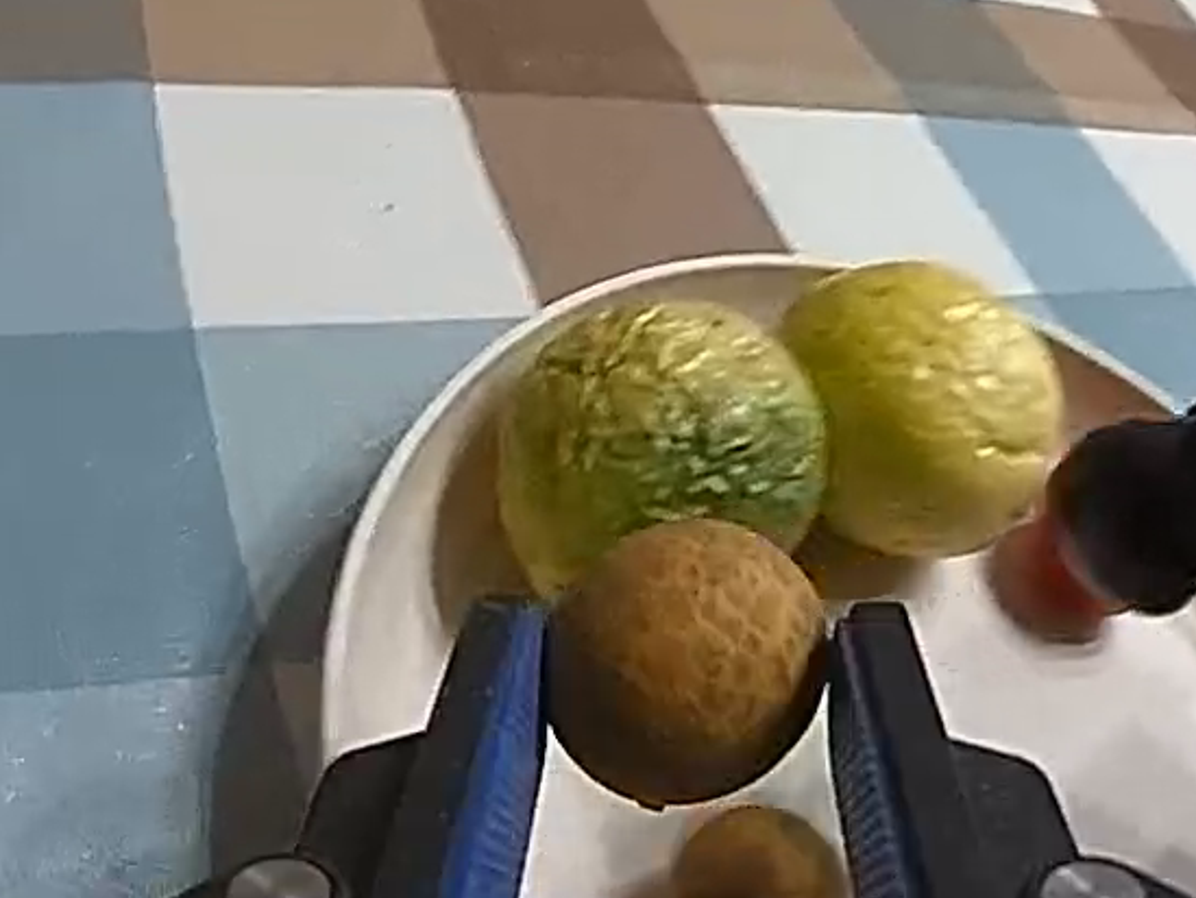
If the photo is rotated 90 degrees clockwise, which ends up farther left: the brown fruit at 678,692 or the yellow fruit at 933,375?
the brown fruit
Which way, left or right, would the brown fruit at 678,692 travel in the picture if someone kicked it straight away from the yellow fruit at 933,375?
left
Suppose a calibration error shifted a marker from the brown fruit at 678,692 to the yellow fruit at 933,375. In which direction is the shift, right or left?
right
